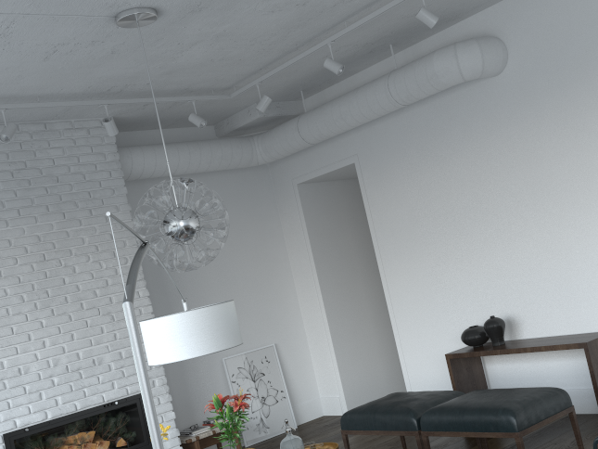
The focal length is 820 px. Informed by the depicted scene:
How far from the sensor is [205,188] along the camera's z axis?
495 centimetres

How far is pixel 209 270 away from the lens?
325 inches

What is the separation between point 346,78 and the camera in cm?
776

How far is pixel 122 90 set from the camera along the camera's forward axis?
256 inches

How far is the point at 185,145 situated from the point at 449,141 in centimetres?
252

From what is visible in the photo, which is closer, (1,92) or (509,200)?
(1,92)

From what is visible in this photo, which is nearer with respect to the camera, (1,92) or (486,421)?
(486,421)

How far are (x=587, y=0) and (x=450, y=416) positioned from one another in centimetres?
304

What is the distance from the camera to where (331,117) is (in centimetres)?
734

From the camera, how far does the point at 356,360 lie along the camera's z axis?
8634mm

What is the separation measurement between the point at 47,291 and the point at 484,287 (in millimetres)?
3550

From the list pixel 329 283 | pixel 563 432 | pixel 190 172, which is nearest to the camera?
pixel 563 432

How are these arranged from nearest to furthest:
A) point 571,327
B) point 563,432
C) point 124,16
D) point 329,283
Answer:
point 124,16 < point 563,432 < point 571,327 < point 329,283

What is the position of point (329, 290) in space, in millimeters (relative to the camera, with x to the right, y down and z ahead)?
(321, 693, 8591)

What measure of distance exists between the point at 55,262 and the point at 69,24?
2470 mm

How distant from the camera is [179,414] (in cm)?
778

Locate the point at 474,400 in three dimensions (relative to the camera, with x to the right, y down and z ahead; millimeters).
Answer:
(1131, 1134, 5258)

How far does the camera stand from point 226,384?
8.13m

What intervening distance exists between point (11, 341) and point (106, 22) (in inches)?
109

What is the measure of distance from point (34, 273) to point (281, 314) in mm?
2852

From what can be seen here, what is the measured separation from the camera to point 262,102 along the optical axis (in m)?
6.84

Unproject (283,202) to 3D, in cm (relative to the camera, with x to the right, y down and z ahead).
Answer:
(-17, -23, 881)

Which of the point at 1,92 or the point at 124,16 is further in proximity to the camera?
the point at 1,92
